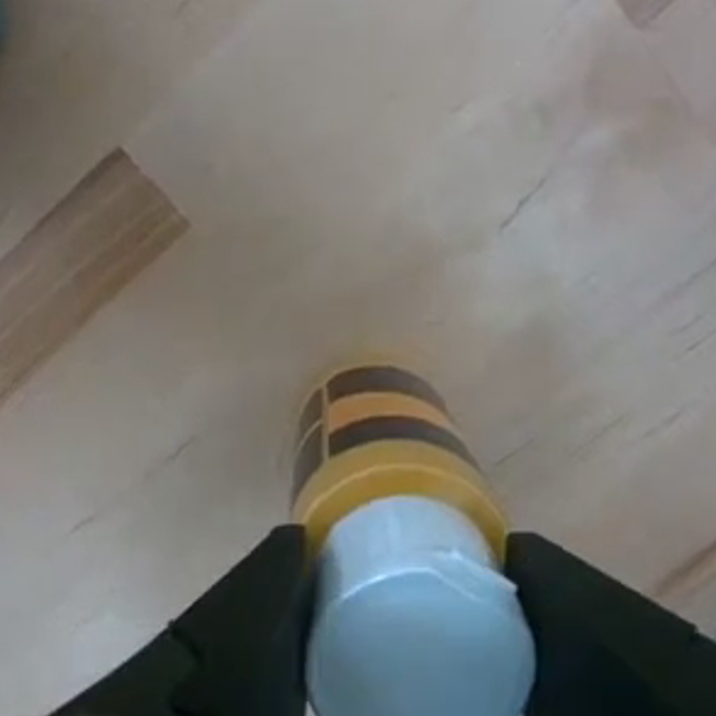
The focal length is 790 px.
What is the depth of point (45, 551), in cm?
19.3
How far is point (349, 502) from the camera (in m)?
0.109
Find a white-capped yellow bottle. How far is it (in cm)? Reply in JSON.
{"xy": [422, 641], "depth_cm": 8.9}
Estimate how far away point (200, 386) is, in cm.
18.3
